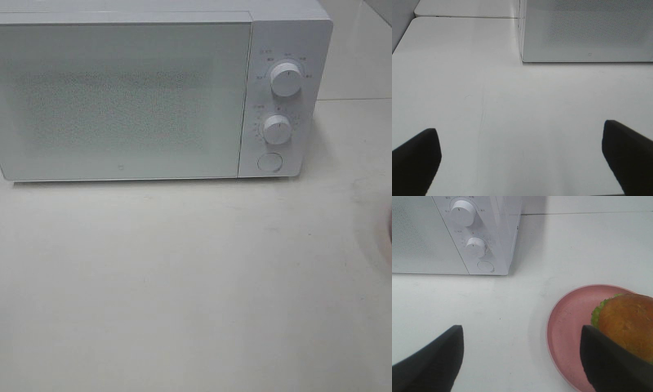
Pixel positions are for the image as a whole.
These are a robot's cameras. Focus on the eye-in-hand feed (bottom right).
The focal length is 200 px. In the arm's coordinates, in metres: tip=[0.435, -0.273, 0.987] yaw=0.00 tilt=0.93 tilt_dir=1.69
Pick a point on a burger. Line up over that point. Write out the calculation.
Burger: at (628, 323)
Going straight down, the gripper lands at: (544, 387)
Offset right in the picture ~ 0.123 m
Offset up in the picture ~ 0.066 m
Picture right, in the arm's axes = (cos(yaw), sin(yaw)) = (cos(0.00), sin(0.00)) = (1.000, 0.000)
Picture up, in the arm's axes = (-sin(yaw), cos(yaw)) = (0.000, 1.000)
Move = offset right * picture right + offset up * picture up = 0.123 * (1.000, 0.000) + 0.066 * (0.000, 1.000) = (0.123, 0.066) m
New position = tip + move = (0.435, -0.273) + (0.123, 0.066) = (0.558, -0.207) m
Distance to move = sqrt(0.123**2 + 0.066**2) = 0.140 m
Lined up before the move (within 0.02 m)? 0.140 >= 0.02, so no
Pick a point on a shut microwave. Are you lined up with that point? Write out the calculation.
Shut microwave: at (500, 228)
Going straight down, the gripper lands at: (544, 387)
Offset right in the picture ~ -0.058 m
Offset up in the picture ~ 0.252 m
Picture right, in the arm's axes = (cos(yaw), sin(yaw)) = (cos(0.00), sin(0.00)) = (1.000, 0.000)
Picture up, in the arm's axes = (-sin(yaw), cos(yaw)) = (0.000, 1.000)
Move = offset right * picture right + offset up * picture up = -0.058 * (1.000, 0.000) + 0.252 * (0.000, 1.000) = (-0.058, 0.252) m
New position = tip + move = (0.435, -0.273) + (-0.058, 0.252) = (0.377, -0.021) m
Distance to move = sqrt((-0.058)**2 + 0.252**2) = 0.259 m
Lined up (within 0.02 m)? 0.259 >= 0.02, so no
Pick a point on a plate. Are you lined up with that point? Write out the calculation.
Plate: at (571, 318)
Going straight down, the gripper lands at: (544, 387)
Offset right in the picture ~ 0.061 m
Offset up in the picture ~ 0.118 m
Picture right, in the arm's axes = (cos(yaw), sin(yaw)) = (cos(0.00), sin(0.00)) = (1.000, 0.000)
Picture up, in the arm's axes = (-sin(yaw), cos(yaw)) = (0.000, 1.000)
Move = offset right * picture right + offset up * picture up = 0.061 * (1.000, 0.000) + 0.118 * (0.000, 1.000) = (0.061, 0.118) m
New position = tip + move = (0.435, -0.273) + (0.061, 0.118) = (0.496, -0.155) m
Distance to move = sqrt(0.061**2 + 0.118**2) = 0.133 m
Lined up (within 0.02 m)? 0.133 >= 0.02, so no
